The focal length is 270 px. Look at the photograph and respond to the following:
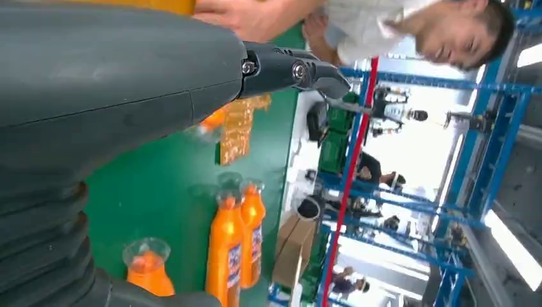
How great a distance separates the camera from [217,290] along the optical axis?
1.919 feet

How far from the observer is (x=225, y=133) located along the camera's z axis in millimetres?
549
